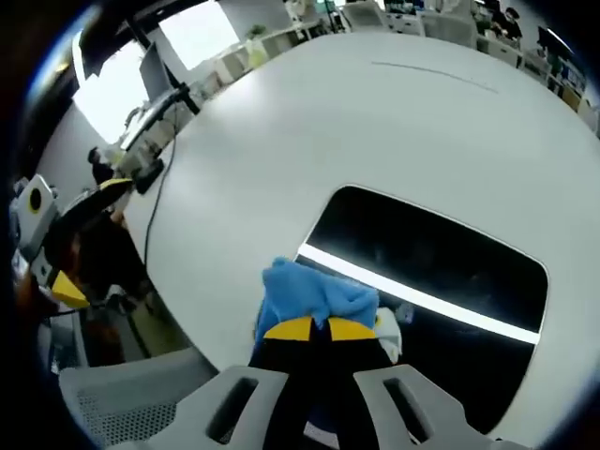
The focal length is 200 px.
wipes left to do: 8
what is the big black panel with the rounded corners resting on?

it's resting on the white table.

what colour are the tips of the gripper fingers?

yellow and black

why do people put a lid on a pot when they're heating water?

a lid keeps the heat in so the water boils faster.

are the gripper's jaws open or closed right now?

closed, or nearly closed

I want to know how far the cleaning cloth located at (314, 295) is from the camera. In m, please. Roughly is fine.

0.11

What's the distance from my viewpoint to point (183, 233), in m? Roughly is fine.

0.22

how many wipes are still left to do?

there are 8 wipes left to do.

